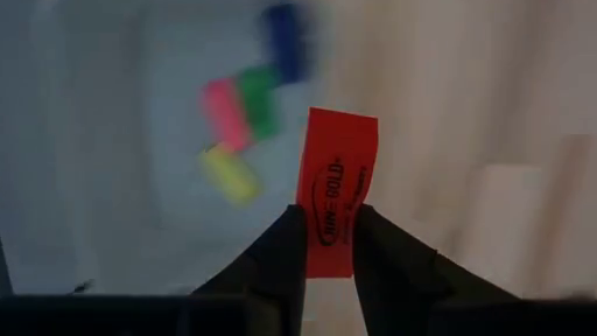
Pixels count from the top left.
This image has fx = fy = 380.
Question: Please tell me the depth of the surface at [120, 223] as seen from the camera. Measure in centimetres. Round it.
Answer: 26

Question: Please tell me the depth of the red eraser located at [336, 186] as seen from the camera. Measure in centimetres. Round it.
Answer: 10

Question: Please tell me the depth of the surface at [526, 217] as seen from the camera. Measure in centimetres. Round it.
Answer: 28

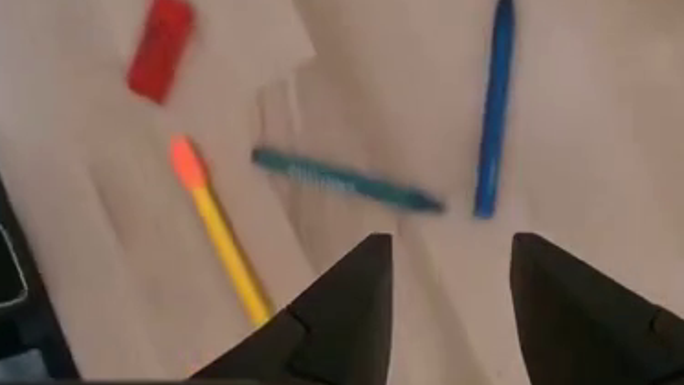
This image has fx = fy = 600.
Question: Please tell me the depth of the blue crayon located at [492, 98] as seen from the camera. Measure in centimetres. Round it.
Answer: 22

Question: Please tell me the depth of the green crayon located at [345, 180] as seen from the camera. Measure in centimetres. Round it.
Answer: 25

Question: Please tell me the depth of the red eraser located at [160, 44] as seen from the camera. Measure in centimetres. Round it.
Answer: 28

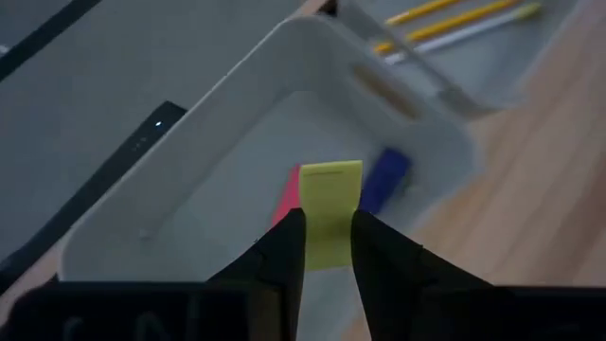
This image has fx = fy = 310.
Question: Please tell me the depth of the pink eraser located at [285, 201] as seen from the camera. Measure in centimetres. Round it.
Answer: 22

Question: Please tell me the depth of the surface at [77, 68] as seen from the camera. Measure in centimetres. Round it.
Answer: 109

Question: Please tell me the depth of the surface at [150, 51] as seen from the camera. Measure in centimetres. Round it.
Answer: 113

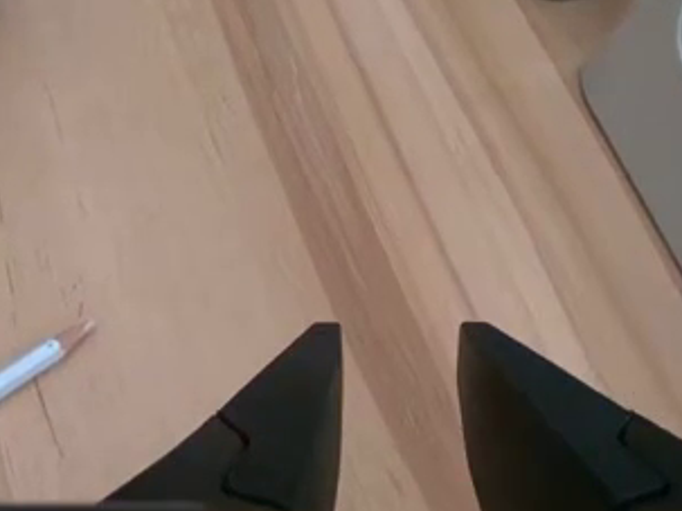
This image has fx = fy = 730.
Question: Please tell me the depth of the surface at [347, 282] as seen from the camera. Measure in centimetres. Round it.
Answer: 26

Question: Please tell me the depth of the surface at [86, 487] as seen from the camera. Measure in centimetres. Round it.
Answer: 21

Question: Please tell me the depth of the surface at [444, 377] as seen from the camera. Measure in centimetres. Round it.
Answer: 26

